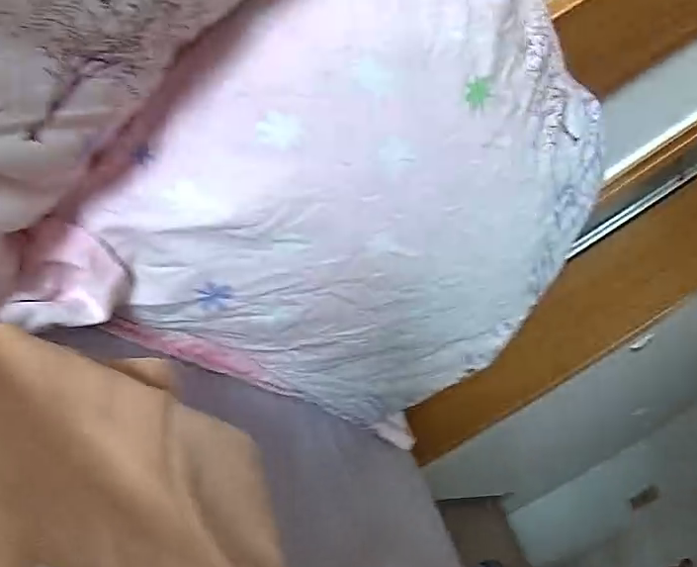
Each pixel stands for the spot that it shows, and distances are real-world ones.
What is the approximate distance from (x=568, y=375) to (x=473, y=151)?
4.931 ft

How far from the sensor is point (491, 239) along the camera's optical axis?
17.45 inches

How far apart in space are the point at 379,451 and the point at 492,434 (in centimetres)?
138.1

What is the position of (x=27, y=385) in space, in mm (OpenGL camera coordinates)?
(-150, -43, -255)

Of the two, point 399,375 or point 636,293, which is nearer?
point 399,375

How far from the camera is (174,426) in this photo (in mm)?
308

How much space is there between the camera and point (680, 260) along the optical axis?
1637mm

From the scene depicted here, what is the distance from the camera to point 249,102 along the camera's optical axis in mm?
311

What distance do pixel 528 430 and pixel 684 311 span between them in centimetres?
69.8

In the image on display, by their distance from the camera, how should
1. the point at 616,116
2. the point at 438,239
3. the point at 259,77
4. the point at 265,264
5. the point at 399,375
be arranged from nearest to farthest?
1. the point at 259,77
2. the point at 265,264
3. the point at 438,239
4. the point at 399,375
5. the point at 616,116

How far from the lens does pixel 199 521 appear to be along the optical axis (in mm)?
280

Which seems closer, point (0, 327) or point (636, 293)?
point (0, 327)

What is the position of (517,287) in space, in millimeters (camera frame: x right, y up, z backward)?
(148, 1, -525)

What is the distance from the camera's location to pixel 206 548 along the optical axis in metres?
0.270

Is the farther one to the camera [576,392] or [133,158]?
[576,392]

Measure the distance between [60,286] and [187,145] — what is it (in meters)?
0.102

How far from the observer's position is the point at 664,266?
5.438ft

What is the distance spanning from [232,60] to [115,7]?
96mm

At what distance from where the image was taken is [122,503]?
251 millimetres

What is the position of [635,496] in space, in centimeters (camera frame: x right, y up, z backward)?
(179.2, -119.1, -327.7)

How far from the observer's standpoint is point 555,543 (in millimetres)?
3438

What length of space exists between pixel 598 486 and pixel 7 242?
3778mm

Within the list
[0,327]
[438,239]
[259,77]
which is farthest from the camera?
[438,239]
